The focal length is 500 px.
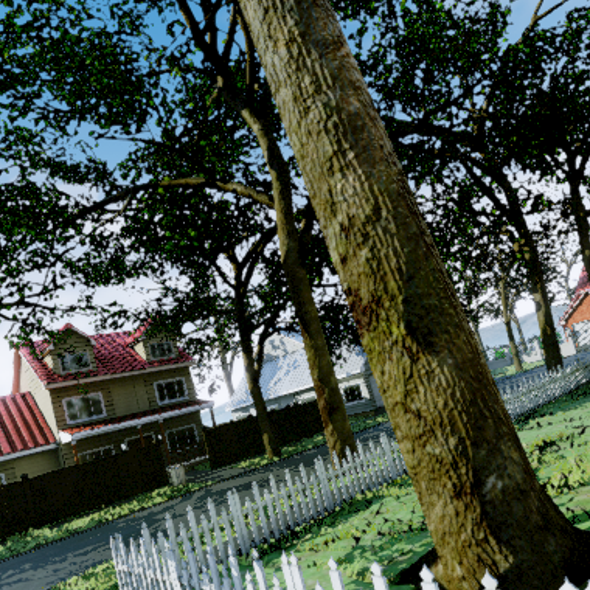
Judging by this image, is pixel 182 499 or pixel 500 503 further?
pixel 182 499

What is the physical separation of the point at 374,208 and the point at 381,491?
6.76m

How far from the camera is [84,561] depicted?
11.8 metres

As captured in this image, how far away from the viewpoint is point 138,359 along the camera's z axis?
30.4 m

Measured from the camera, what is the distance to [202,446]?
2858 cm

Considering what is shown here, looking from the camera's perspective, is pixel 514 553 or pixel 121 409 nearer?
pixel 514 553

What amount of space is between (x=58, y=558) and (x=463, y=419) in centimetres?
1326

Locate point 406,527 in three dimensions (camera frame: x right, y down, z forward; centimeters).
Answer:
(167, 348, 699)

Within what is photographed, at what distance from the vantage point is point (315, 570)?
6.34 meters

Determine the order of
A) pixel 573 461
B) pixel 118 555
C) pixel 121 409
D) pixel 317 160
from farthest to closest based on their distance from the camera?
pixel 121 409
pixel 573 461
pixel 118 555
pixel 317 160

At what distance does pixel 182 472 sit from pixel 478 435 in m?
19.9

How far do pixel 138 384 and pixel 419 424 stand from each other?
2749cm

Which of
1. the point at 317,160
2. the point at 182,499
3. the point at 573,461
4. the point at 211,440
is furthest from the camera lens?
the point at 211,440

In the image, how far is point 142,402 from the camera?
96.0 feet

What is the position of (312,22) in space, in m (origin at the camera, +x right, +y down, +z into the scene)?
(0.21, -2.72, 5.36)

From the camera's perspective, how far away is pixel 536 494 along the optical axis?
13.4ft

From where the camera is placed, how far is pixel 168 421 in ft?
97.7

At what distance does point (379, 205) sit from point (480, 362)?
5.81 ft

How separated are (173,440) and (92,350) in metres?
6.94

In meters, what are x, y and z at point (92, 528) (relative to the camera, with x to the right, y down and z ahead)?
(-6.97, 8.16, 17.02)

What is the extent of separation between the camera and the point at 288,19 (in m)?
5.38

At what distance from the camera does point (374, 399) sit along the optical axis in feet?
110

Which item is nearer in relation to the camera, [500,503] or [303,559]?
[500,503]
